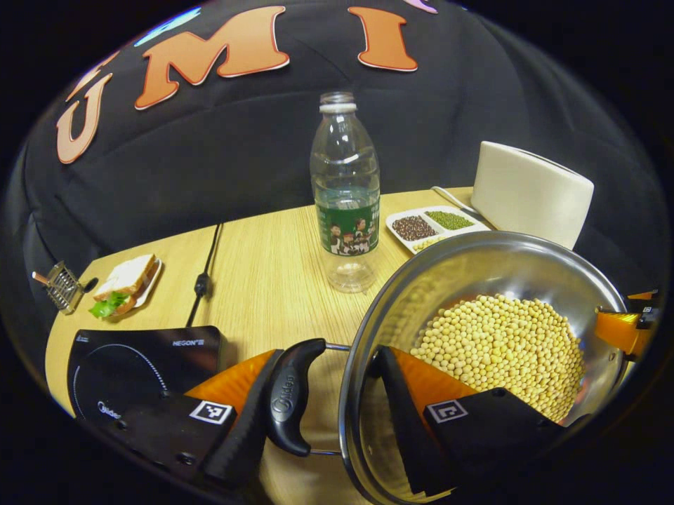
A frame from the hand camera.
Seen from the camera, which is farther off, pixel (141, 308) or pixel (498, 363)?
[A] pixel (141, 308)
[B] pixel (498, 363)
[A] pixel (141, 308)
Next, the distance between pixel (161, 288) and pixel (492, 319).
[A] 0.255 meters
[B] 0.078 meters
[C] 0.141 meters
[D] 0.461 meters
[D] 0.461 meters
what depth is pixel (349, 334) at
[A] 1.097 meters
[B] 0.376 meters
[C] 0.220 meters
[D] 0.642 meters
[C] 0.220 meters
